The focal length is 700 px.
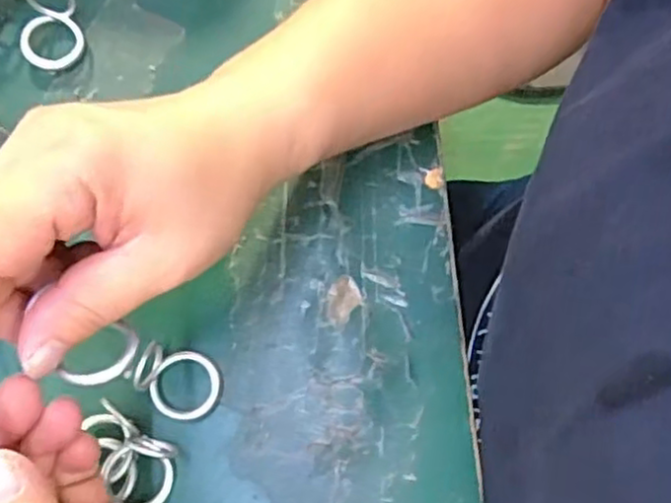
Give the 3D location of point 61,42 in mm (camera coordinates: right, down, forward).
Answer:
(-128, -98, 330)

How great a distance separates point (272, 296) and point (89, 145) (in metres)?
0.123

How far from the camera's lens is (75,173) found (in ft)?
0.632

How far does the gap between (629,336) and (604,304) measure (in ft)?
0.039

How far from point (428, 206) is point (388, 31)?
0.080 metres

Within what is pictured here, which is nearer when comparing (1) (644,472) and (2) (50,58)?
(1) (644,472)

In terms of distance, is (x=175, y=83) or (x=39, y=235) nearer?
(x=39, y=235)

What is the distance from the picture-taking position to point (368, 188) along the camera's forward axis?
0.309 metres

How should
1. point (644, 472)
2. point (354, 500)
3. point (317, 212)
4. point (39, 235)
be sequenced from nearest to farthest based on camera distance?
point (644, 472)
point (39, 235)
point (354, 500)
point (317, 212)

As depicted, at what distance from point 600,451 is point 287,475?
0.134m

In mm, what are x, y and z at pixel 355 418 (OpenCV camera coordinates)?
(8, 67, 283)

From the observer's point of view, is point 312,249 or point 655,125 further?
point 312,249

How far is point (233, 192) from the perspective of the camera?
0.741 feet

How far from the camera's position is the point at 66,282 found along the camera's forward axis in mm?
215

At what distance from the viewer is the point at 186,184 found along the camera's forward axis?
8.28 inches

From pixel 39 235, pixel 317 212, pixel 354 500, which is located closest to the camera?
pixel 39 235

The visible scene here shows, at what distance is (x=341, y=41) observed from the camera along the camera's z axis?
254 millimetres

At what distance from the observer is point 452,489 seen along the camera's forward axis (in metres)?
0.275

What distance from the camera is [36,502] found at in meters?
0.192

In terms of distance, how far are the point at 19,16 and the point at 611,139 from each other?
10.78 inches

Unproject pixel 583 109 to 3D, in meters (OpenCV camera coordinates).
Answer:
(0.082, -0.047, 0.234)

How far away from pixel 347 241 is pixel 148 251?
10.8 centimetres

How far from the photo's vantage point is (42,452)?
0.721ft
